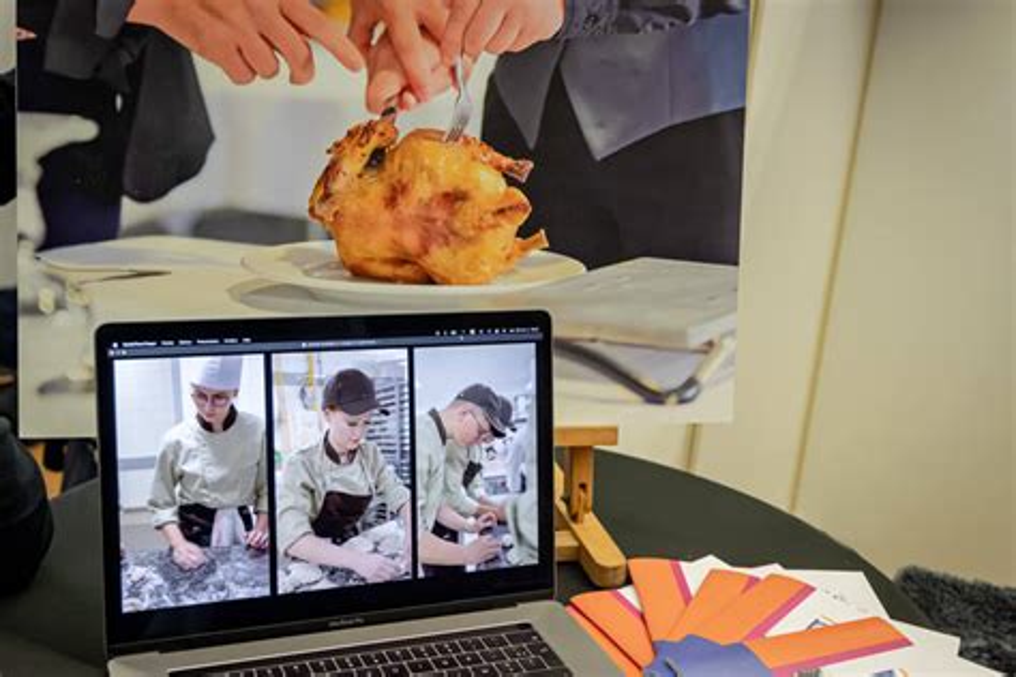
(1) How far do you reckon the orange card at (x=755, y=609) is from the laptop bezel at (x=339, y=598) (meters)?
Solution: Around 0.33 meters
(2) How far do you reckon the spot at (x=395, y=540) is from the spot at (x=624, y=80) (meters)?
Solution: Around 0.47 meters
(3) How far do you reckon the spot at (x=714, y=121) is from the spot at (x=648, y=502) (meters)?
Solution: Around 0.36 meters
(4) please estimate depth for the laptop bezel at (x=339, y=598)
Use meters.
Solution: Around 1.29 meters
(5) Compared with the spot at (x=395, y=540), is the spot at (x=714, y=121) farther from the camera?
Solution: Yes
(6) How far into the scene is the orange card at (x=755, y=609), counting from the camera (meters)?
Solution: Around 1.37 meters
